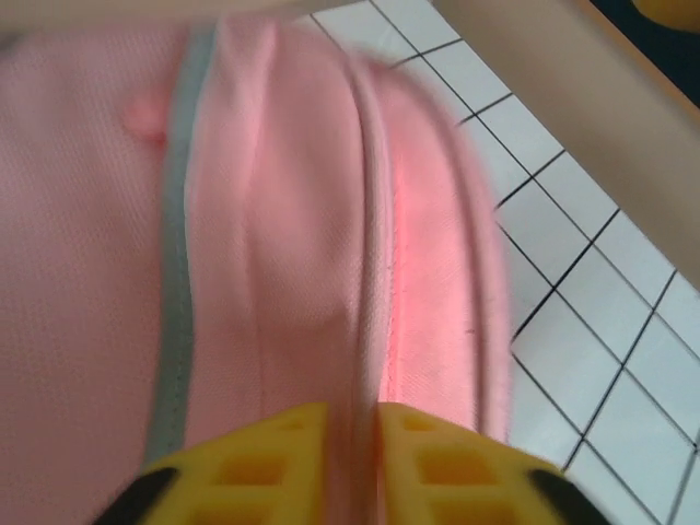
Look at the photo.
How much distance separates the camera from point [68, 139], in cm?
about 17.8 cm

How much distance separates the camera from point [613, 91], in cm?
about 52.8 cm

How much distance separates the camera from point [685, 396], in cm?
about 43.8 cm

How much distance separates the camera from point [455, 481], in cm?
about 7.2 cm

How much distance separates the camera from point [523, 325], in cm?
about 40.1 cm

